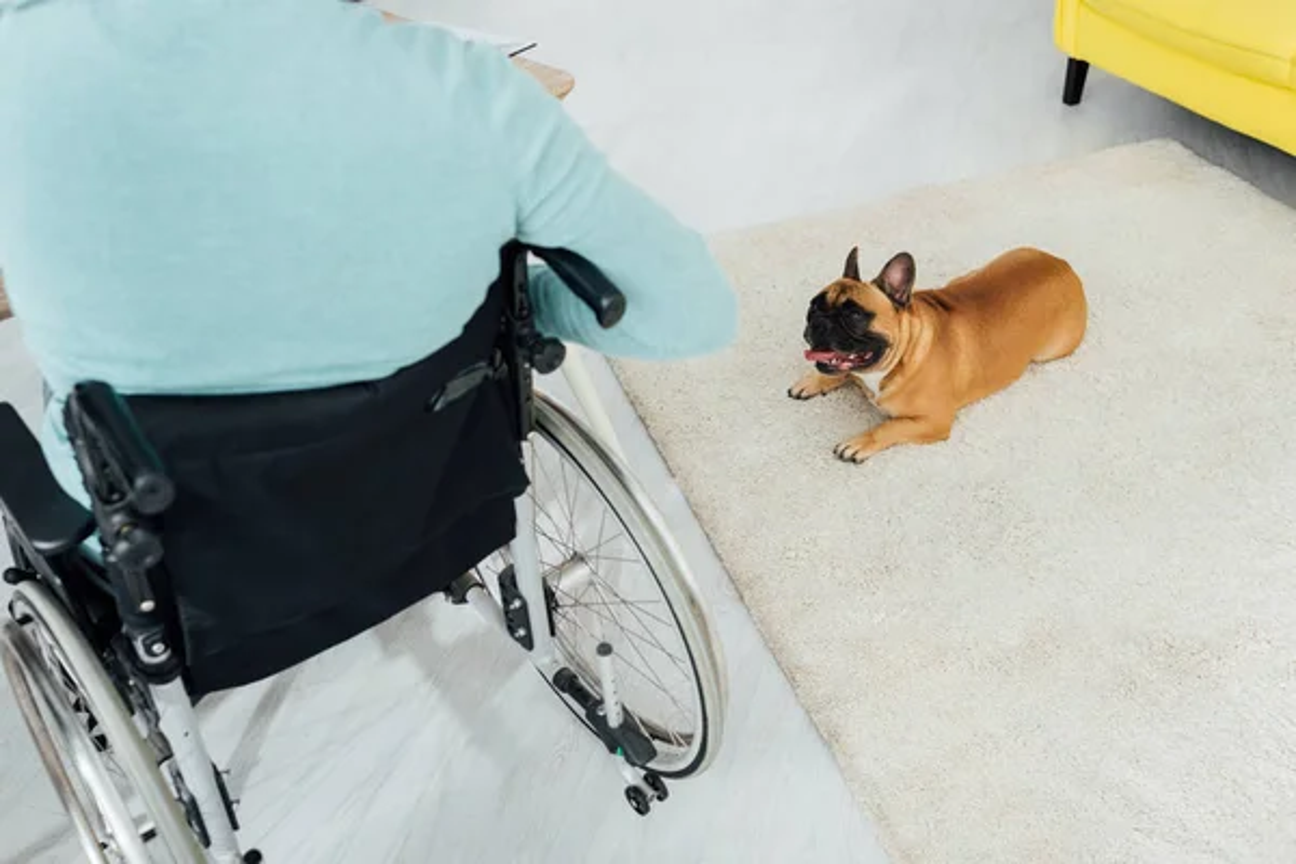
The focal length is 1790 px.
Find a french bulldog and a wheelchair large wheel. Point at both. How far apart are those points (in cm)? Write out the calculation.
French bulldog: pixel (936, 340), depth ≈ 283.7 cm
Wheelchair large wheel: pixel (623, 592), depth ≈ 268.9 cm
Gap across the image ≈ 62.6 cm
Depth gap = 283.7 - 268.9 = 14.8 cm
Distance = √(gap across the image² + depth gap²) = √(62.6² + 14.8²) = 64.3 cm
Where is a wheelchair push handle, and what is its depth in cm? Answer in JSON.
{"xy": [117, 450], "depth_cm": 158.1}
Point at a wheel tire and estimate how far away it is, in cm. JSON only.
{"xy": [668, 558], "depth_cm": 201.9}
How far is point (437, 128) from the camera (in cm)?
156.6
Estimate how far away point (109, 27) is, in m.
1.471
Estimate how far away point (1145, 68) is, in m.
3.711
